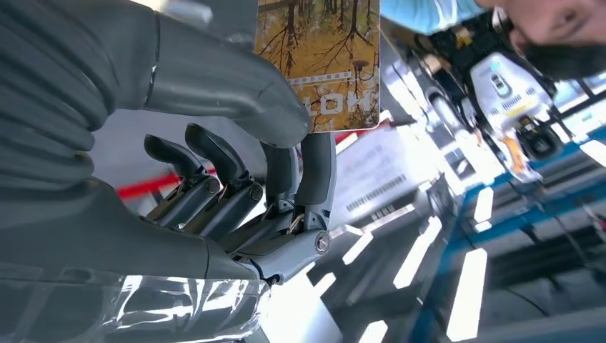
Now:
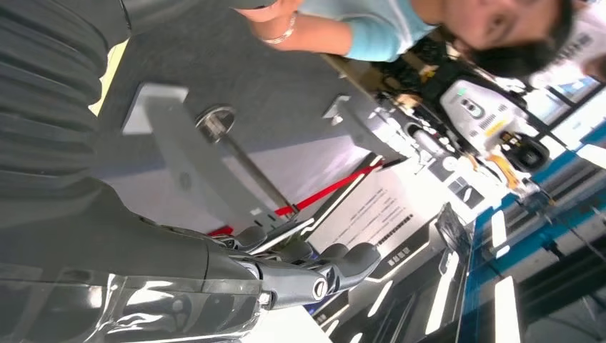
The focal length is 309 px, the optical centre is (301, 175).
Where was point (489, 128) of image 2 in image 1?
[511, 110]
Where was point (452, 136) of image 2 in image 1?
[472, 110]
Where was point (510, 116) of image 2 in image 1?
[535, 101]
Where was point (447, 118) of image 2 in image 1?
[473, 91]
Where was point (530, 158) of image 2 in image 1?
[541, 146]
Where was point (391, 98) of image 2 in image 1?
[418, 58]
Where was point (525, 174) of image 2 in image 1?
[529, 159]
